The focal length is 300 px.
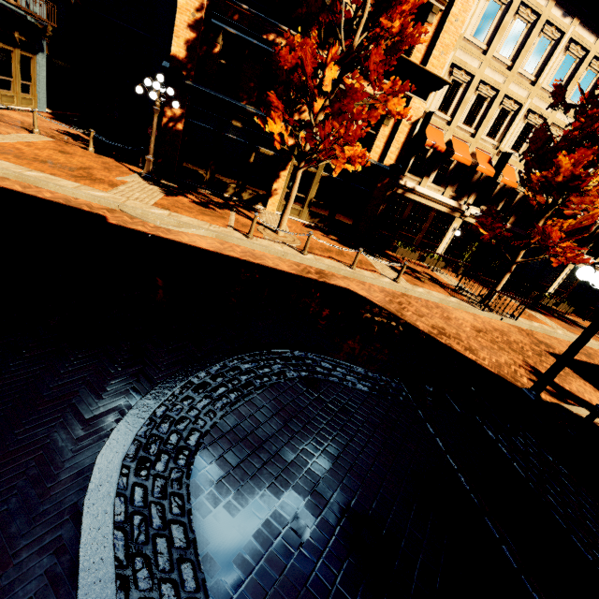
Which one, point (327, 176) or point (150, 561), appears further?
point (327, 176)

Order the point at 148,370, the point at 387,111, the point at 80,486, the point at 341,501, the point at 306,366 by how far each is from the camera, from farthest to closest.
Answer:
1. the point at 387,111
2. the point at 306,366
3. the point at 148,370
4. the point at 341,501
5. the point at 80,486

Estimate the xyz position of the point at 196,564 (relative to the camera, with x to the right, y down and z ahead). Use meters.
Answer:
(-0.83, 2.12, 2.39)

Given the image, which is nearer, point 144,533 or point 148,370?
point 144,533

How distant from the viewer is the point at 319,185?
15.3m

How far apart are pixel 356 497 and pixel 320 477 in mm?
433

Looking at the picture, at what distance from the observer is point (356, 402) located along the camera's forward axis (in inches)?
190

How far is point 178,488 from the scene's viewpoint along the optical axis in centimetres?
288

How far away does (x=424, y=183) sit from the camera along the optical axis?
16.3 m

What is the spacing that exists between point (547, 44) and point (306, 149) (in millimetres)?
14044

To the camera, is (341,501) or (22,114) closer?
(341,501)

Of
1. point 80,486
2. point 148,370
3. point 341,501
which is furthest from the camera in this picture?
point 148,370

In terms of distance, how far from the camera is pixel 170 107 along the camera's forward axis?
41.3ft

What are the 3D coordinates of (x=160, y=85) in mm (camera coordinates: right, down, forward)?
(-5043, -7760, 10867)

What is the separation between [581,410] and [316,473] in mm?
7958

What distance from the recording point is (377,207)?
629 inches

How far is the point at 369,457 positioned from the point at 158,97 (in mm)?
13330

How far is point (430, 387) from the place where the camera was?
5930 mm

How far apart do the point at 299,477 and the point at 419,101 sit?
1639 centimetres

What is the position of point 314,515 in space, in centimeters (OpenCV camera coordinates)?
(15, 218, 303)

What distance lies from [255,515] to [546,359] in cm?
1188

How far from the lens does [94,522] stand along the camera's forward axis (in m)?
2.41

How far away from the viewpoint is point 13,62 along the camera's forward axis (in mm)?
14570
